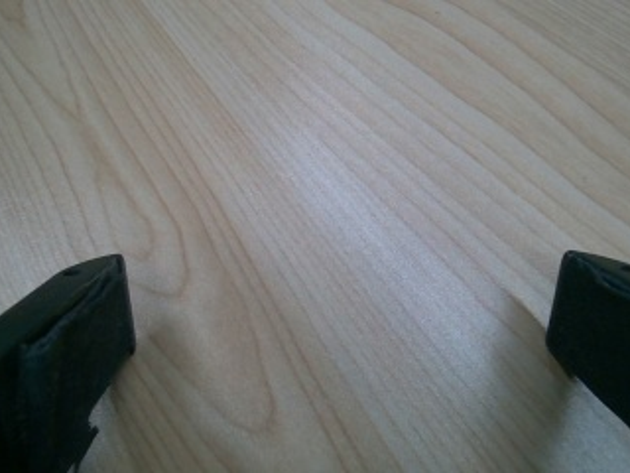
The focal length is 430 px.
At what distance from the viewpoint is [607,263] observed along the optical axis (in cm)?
7.6

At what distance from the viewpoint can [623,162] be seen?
0.396ft

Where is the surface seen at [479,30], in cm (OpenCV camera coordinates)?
(5.5, -6.9, 14.5)

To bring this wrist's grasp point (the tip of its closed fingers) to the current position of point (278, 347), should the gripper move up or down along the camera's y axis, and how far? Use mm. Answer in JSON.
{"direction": "down", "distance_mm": 18}

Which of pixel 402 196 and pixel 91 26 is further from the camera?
pixel 91 26

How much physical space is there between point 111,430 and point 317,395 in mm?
43

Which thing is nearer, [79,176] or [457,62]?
[79,176]

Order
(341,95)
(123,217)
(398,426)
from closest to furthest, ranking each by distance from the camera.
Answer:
(398,426) → (123,217) → (341,95)

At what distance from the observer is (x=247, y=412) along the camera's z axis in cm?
8.8

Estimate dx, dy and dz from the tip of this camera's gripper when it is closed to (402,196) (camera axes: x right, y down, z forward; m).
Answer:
(0.018, -0.017, 0.001)

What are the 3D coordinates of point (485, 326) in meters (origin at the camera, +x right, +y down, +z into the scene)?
(0.038, 0.020, 0.098)

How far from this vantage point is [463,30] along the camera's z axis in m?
0.14

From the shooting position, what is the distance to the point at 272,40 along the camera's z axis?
0.14m

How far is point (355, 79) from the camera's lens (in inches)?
5.21

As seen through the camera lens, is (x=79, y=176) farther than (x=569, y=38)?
No

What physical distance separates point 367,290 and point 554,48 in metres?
0.11

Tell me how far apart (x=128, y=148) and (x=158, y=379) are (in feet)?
0.21

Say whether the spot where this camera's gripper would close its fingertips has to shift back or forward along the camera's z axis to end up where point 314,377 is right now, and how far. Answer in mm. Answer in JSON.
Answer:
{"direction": "back", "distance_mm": 21}

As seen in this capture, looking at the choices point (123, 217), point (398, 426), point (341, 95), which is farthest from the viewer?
point (341, 95)

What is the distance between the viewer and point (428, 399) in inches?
3.55

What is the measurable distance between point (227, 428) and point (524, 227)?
86mm

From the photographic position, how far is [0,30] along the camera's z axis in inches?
5.49

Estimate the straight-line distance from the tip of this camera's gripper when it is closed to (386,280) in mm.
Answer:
16

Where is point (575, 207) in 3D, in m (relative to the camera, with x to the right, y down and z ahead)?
(0.068, -0.007, 0.113)

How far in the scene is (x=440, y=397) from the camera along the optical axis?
9.1cm

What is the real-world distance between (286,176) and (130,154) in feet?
0.14

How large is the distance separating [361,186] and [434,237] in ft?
0.08
